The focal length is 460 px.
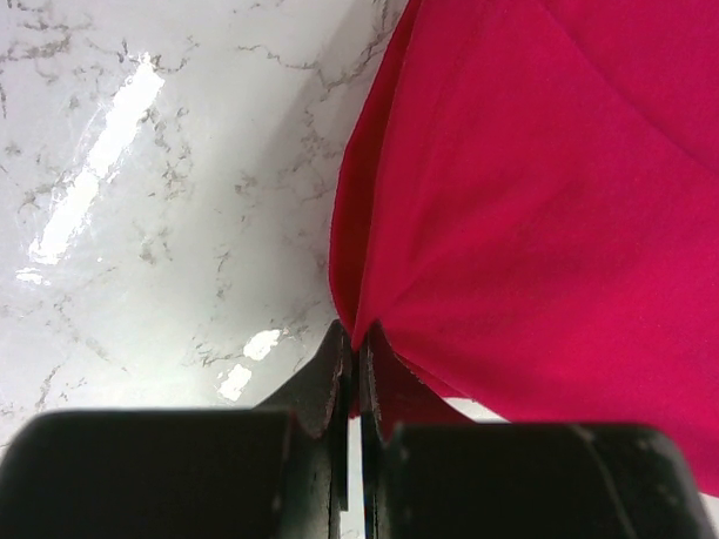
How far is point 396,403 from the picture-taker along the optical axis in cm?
8.2

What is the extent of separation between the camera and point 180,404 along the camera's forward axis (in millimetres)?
154

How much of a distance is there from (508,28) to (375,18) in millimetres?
40

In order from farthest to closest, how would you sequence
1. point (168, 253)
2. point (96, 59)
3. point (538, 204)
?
1. point (538, 204)
2. point (168, 253)
3. point (96, 59)

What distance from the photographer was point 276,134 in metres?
0.131

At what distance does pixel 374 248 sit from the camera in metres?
0.142

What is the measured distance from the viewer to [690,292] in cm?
18.5

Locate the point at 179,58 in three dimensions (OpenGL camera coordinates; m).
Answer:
(-0.046, 0.054, -0.118)

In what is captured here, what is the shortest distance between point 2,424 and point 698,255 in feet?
0.825

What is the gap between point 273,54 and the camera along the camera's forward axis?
0.123 m

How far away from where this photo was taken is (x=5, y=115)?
0.113 m

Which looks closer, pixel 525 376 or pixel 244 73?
pixel 244 73

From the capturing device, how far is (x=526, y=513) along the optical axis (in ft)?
0.099

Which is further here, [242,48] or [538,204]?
[538,204]

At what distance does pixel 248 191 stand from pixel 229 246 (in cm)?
1.7

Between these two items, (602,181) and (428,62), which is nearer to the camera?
(428,62)

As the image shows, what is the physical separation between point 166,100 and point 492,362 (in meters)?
0.139

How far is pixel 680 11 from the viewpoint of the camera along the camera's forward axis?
0.473 feet

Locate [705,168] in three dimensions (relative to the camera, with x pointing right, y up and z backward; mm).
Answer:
(126, 37, -165)

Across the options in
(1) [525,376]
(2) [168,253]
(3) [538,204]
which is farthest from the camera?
(1) [525,376]

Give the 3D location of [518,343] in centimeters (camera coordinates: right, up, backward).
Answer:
(6.0, -2.8, -17.2)

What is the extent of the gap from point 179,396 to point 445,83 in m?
0.131

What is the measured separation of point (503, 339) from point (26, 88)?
16.3cm
